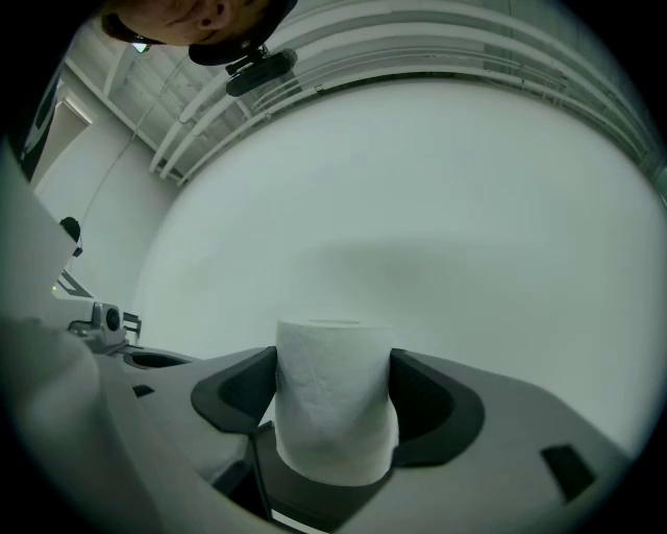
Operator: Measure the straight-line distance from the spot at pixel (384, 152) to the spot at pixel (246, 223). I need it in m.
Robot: 0.421 m
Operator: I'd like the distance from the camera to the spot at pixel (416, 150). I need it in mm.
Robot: 306 mm
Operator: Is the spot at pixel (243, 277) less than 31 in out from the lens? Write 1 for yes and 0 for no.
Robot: 1
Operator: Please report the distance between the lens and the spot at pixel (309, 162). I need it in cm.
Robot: 43.3 cm
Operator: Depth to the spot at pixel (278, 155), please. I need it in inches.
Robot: 21.3 in
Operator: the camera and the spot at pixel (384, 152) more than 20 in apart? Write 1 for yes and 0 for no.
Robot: 0
